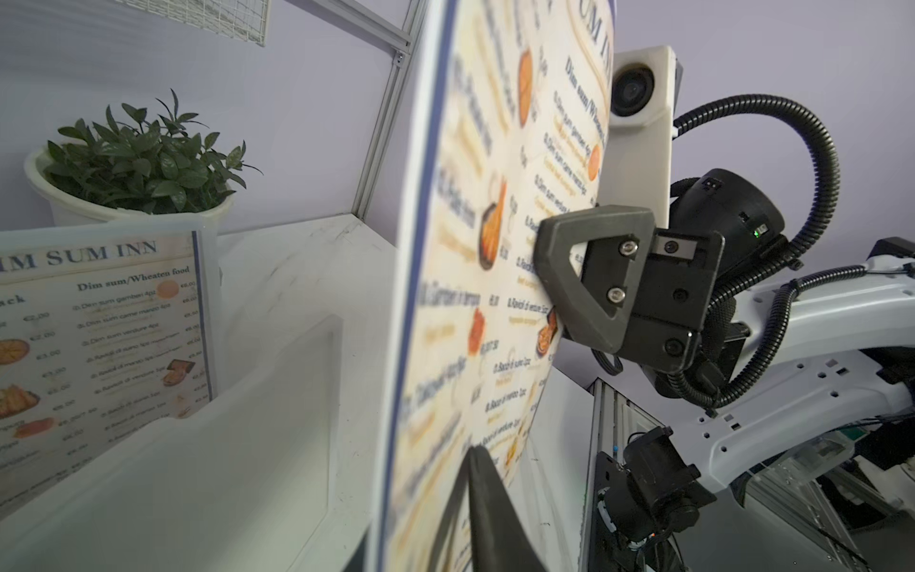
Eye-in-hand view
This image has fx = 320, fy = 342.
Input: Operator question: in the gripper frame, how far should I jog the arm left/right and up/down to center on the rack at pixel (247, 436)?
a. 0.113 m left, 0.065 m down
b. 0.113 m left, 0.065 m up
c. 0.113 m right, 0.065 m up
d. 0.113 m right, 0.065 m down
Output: a
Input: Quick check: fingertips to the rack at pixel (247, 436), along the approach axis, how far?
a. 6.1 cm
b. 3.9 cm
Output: a
